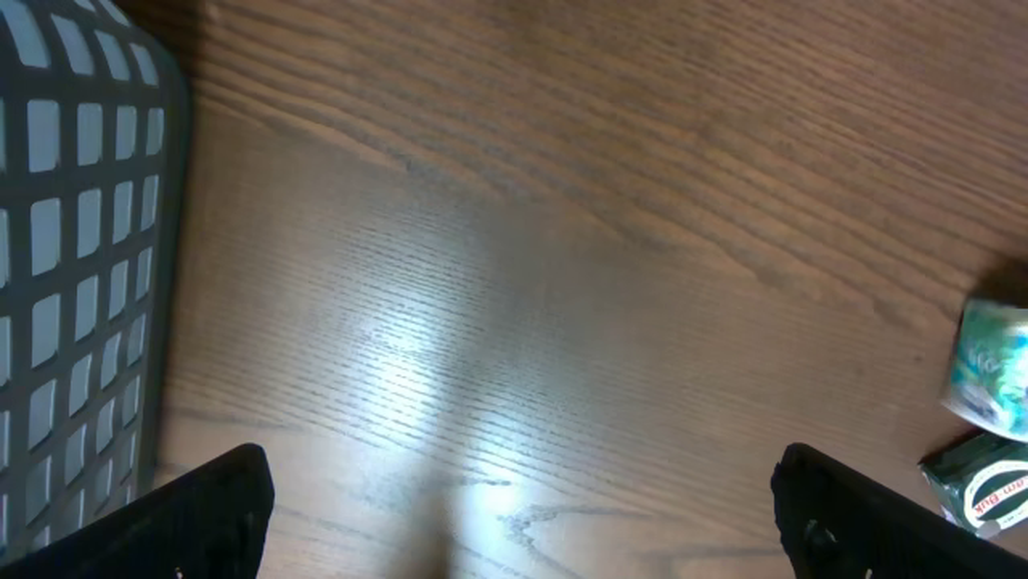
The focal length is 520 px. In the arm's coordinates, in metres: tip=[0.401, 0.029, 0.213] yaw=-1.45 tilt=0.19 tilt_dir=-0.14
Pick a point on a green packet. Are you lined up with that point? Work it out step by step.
Green packet: at (975, 473)
Spot straight below the gripper: (496, 249)
Gap right in the picture ~ 0.317 m
Gap up in the picture ~ -0.146 m
Picture right, in the arm's axes = (cos(yaw), sin(yaw)) = (cos(-1.45), sin(-1.45)) = (0.121, -0.993)
Picture up, in the arm's axes = (-sin(yaw), cos(yaw)) = (0.993, 0.121)
Move = gap right * picture right + gap up * picture up = 0.317 * (0.121, -0.993) + (-0.146) * (0.993, 0.121) = (-0.107, -0.332) m
Goal = tip + move = (0.401, 0.029) + (-0.107, -0.332) = (0.294, -0.303) m
Length of the move = sqrt((-0.107)**2 + (-0.332)**2) = 0.349 m
Lined up (within 0.02 m)? 0.349 >= 0.02, so no
